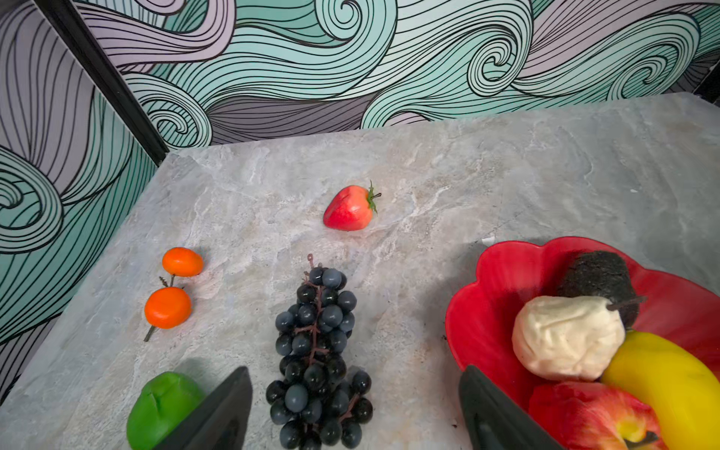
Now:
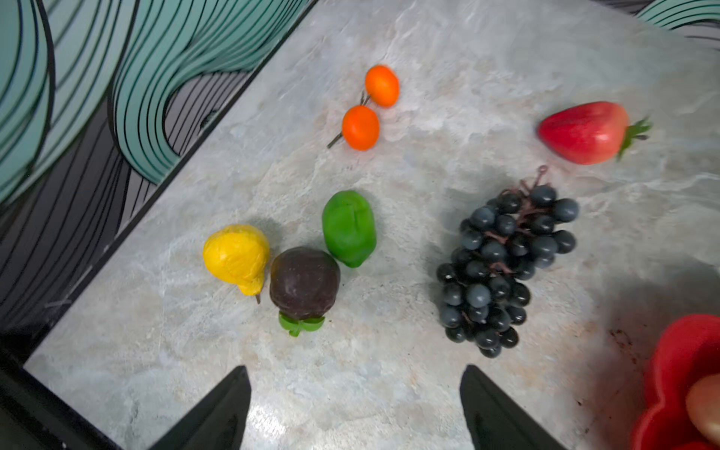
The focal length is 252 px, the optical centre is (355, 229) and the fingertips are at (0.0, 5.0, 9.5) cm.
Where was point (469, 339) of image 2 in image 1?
[320, 446]
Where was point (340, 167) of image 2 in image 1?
[162, 351]
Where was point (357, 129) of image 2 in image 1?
[161, 312]
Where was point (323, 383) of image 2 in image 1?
out of view
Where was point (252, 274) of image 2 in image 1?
out of view
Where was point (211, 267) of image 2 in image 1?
out of view
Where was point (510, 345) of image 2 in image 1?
[367, 419]
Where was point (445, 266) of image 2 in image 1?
[272, 386]
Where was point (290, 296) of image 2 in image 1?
out of view
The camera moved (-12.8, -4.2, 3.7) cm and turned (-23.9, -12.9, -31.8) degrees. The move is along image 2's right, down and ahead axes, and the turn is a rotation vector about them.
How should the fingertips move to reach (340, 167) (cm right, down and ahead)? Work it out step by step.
Same point in image 1: (162, 351)
Lens distortion: small
Corrected for the turn = (162, 351) rotated by (23.9, 12.9, 31.8) degrees = (239, 150)
Disparity in x = 239 − 340 = -101 px
Pixels from centre = 239 − 355 = -116 px
Depth = (focal length × move right − pixels from centre × move ahead) / disparity = (252 × (-12.8) − (-116) × 3.7) / (-101) = (-3225.6 − (-429.2)) / (-101) = -2796.4 / (-101) = 27.7 cm
Right of the camera ≈ -1.7 cm
Down from the camera ≈ -6.4 cm
From the fingertips = (right, down, depth) − fingertips = (-1.7, -6.4, 27.7) − (0.0, 5.0, 9.5) = (-1.7, -11.4, 18.2) cm
Between the fingers? no
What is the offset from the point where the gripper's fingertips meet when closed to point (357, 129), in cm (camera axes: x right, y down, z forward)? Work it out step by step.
Same point in image 1: (161, 312)
Lens distortion: small
Corrected for the turn = (161, 312) rotated by (23.9, 12.9, 31.8) degrees = (248, 117)
Disparity in x = 248 − 357 = -109 px
Pixels from centre = 248 − 355 = -107 px
Depth = (focal length × move right − pixels from centre × move ahead) / disparity = (252 × (-12.8) − (-107) × 3.7) / (-109) = (-3225.6 − (-395.9)) / (-109) = -2829.7 / (-109) = 26.0 cm
Right of the camera ≈ 0.2 cm
Down from the camera ≈ -9.7 cm
From the fingertips = (right, down, depth) − fingertips = (0.2, -9.7, 26.0) − (0.0, 5.0, 9.5) = (0.2, -14.7, 16.5) cm
Between the fingers? no
